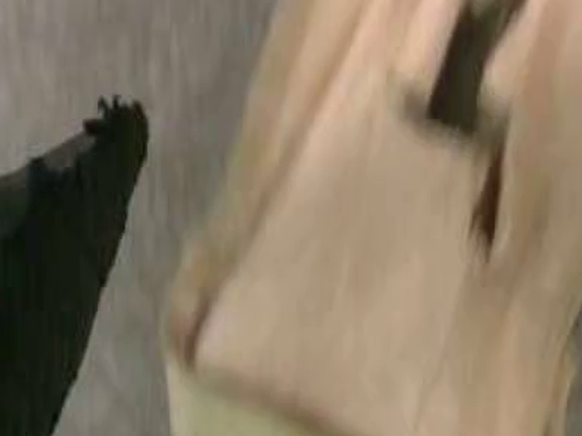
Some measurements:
**Question:** whether the tan bag at <485, 116> is farther from the viewer than point <21, 385>
A. No
B. Yes
**Answer:** B. Yes

**Question:** So how far away from us is point <376, 119> in this picture?
A. 0.516 metres
B. 0.069 metres
C. 0.135 metres
D. 0.264 metres
**Answer:** C. 0.135 metres

**Question:** Depth estimate for point <525, 302>, please.
A. 0.095 metres
B. 0.137 metres
**Answer:** B. 0.137 metres

**Question:** So how far away from us is point <170, 118> in this picture?
A. 0.342 metres
B. 0.112 metres
C. 0.597 metres
D. 0.196 metres
**Answer:** D. 0.196 metres

**Question:** How far is point <62, 39> from where the picture was taken?
A. 0.317 metres
B. 0.126 metres
C. 0.080 metres
D. 0.200 metres
**Answer:** D. 0.200 metres

**Question:** distance from camera to point <315, 364>?
A. 0.068 metres
B. 0.142 metres
**Answer:** B. 0.142 metres

**Question:** please estimate depth for point <161, 299>
A. 0.118 metres
B. 0.042 metres
C. 0.198 metres
D. 0.071 metres
**Answer:** C. 0.198 metres

